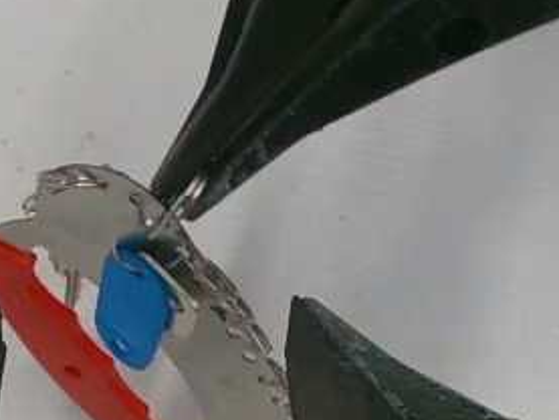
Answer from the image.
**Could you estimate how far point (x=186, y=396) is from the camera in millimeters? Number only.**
296

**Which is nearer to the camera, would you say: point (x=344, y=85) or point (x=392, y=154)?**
point (x=344, y=85)

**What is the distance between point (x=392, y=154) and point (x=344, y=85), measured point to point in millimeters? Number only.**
201

